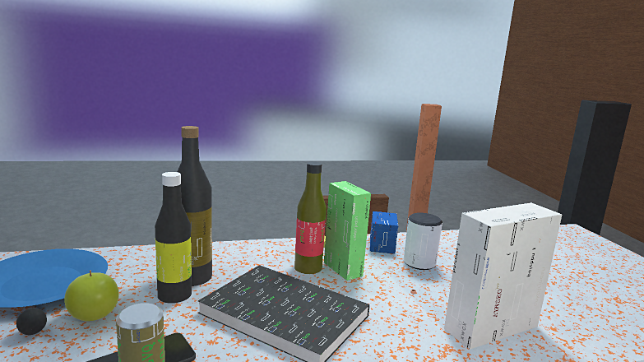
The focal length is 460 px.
- Who is nearer to the camera, pixel [362, 262] or the bottle at pixel [173, 243]?
- Looking at pixel [362, 262] and the bottle at pixel [173, 243], what sits nearer the lens is the bottle at pixel [173, 243].
- What's the depth of the can at pixel [422, 241] in this frame (inches)?
- From the lens, the can at pixel [422, 241] is about 38.8 inches away.
- The book at pixel [286, 313] from pixel [269, 354], distance (inches)?
- The vector from the book at pixel [286, 313] to pixel [269, 354] has a length of 3.2 inches.
- At what distance from the camera does the box at pixel [500, 272] appear (inches)?
- The box at pixel [500, 272] lies at roughly 28.5 inches from the camera.
- From the can at pixel [422, 241], how far is the box at pixel [500, 272] (inches)?
- Going straight from the can at pixel [422, 241] to the box at pixel [500, 272] covers 10.6 inches.
